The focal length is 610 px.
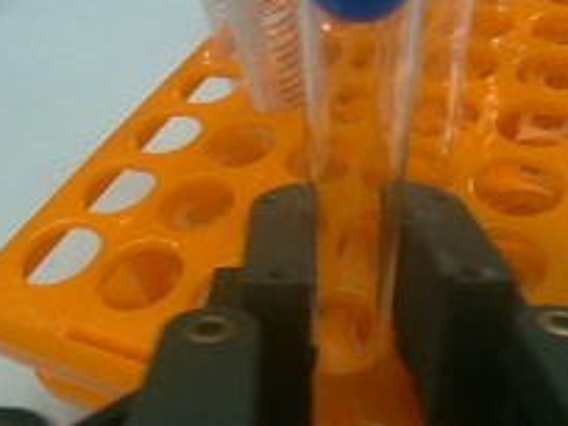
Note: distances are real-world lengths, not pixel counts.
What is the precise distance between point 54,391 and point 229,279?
0.250 feet

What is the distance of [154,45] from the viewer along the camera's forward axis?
311mm

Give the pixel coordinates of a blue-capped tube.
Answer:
(360, 118)

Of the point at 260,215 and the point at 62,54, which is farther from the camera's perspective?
the point at 62,54

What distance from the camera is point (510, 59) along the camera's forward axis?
0.519 ft

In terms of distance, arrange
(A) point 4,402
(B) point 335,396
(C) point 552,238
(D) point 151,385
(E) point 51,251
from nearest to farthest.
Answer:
(D) point 151,385 → (B) point 335,396 → (C) point 552,238 → (E) point 51,251 → (A) point 4,402

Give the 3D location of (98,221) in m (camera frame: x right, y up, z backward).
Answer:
(-0.042, -0.002, -0.141)

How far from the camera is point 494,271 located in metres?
0.075

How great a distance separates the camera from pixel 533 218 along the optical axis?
0.117 m

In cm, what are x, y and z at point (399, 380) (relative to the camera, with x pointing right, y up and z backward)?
(1.7, -2.5, -8.9)

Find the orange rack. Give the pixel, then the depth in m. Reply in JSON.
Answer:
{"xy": [140, 313], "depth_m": 0.119}

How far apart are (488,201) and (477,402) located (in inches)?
2.34

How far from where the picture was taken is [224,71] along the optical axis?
0.183 m

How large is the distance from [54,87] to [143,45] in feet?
0.160

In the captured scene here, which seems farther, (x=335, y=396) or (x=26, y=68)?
(x=26, y=68)

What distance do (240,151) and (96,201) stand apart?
39mm

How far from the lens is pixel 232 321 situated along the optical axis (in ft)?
0.243

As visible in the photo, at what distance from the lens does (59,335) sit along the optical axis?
0.392 feet

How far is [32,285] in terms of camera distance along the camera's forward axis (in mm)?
130
